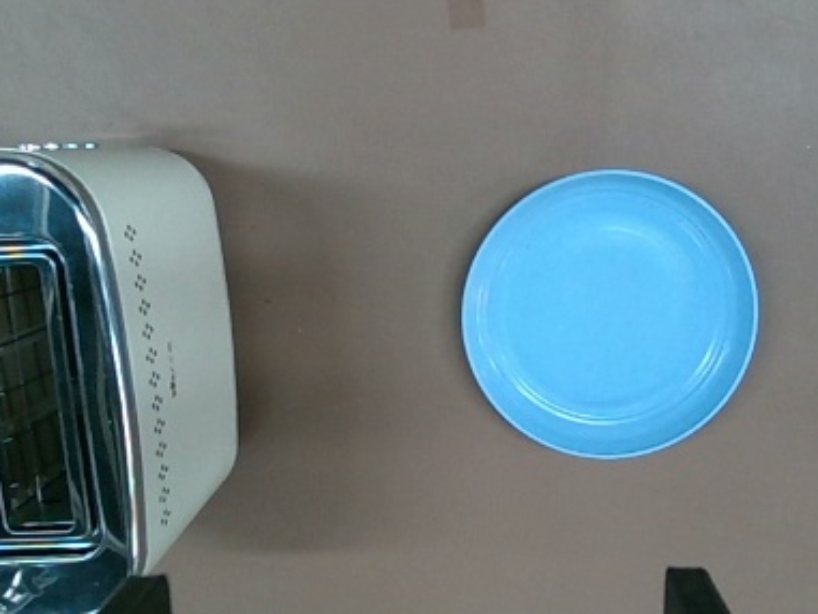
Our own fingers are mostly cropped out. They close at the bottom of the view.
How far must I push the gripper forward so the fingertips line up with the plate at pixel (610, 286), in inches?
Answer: 16.2 in
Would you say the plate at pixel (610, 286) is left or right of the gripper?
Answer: Right
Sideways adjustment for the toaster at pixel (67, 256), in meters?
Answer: Left by 0.187 m
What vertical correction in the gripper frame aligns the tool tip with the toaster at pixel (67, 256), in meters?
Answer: Up by 0.051 m
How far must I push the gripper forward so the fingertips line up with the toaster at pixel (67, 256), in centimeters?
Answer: 24.0 cm
